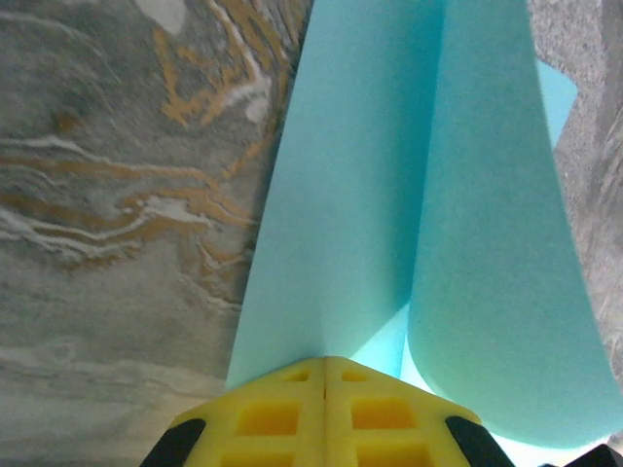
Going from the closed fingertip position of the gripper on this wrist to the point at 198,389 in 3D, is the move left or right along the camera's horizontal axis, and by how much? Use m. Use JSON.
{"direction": "left", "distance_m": 0.025}

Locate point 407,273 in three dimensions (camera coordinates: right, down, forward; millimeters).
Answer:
(24, 11, 102)

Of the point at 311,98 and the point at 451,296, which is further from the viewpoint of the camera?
the point at 451,296

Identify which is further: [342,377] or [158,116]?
[342,377]

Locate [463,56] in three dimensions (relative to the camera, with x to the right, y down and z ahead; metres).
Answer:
(0.031, -0.038, 0.081)

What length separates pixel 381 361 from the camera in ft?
0.349

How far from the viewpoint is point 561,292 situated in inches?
3.30

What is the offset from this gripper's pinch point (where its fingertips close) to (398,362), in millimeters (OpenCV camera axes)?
(23, 3, 19)

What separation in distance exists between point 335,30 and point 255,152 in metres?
0.027

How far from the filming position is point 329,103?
0.073m

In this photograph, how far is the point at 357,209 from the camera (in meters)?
0.085

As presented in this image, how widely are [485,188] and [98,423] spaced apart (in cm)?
8.8

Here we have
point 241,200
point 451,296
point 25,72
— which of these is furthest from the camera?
point 451,296

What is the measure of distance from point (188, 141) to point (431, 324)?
7.3cm

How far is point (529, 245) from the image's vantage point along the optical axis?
0.083 m

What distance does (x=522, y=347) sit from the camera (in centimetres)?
8.9

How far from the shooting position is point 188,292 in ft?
0.223

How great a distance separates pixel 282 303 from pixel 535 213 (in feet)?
0.188

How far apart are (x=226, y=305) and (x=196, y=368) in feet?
0.045

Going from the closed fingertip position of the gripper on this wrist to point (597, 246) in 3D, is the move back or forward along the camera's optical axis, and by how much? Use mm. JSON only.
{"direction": "forward", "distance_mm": 106}

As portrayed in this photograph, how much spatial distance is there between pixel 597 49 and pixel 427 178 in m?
0.095

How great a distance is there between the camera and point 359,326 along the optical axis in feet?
0.317

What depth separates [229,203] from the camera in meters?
0.068

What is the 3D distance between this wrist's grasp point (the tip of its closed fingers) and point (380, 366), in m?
0.022

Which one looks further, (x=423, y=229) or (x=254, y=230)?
(x=423, y=229)

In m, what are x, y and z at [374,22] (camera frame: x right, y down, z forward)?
(0.011, -0.041, 0.073)

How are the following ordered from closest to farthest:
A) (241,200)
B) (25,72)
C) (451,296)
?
(25,72)
(241,200)
(451,296)
